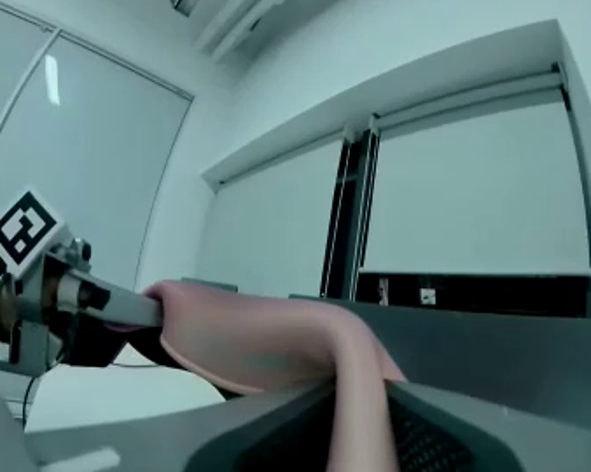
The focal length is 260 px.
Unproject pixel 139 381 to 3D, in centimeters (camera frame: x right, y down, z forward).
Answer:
(-38.1, 32.6, 55.2)

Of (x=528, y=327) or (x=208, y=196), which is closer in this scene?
(x=528, y=327)

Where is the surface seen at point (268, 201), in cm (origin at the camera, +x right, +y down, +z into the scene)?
(-14.3, -17.7, 140.0)

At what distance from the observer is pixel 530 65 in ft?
1.702

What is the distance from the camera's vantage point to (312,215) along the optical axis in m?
1.096

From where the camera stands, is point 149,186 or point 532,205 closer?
point 532,205

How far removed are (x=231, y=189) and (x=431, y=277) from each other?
57.65 inches

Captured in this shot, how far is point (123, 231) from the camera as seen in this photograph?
1680 millimetres

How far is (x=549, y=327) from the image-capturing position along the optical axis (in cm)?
24.9

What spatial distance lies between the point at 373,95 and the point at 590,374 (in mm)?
1018

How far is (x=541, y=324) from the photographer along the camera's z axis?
0.260m

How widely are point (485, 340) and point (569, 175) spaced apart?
1.723 feet

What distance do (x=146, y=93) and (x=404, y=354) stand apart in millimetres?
2251

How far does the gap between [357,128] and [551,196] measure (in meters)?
0.822

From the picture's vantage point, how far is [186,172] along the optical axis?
1923 mm

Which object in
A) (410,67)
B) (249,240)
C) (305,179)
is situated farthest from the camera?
(249,240)

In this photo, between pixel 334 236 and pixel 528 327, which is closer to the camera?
pixel 528 327

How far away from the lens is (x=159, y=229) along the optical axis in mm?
1798

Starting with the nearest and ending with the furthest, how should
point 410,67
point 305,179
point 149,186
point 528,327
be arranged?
point 528,327 → point 410,67 → point 305,179 → point 149,186

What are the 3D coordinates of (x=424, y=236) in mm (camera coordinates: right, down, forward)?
(383, -1, 727)

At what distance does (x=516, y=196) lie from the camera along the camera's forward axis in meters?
0.537

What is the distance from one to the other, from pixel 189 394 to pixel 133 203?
156.2 cm

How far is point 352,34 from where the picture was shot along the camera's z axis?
41.40 inches
